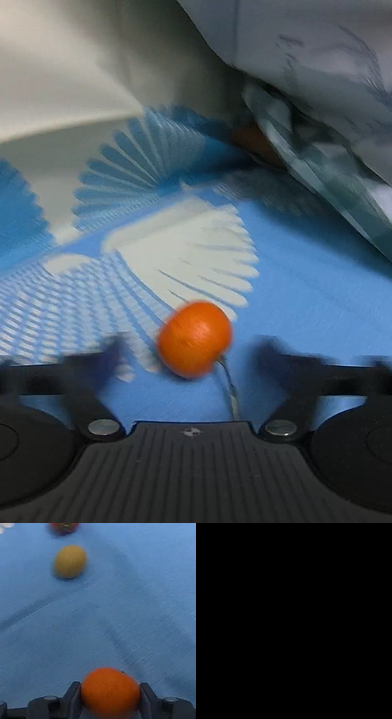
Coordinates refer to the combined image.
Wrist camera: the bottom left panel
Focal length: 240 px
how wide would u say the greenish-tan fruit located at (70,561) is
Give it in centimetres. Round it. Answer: 3
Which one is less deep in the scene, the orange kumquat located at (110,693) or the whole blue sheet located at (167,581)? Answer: orange kumquat
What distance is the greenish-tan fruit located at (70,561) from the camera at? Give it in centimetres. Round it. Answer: 19
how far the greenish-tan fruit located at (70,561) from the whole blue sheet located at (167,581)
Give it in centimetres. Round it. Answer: 8
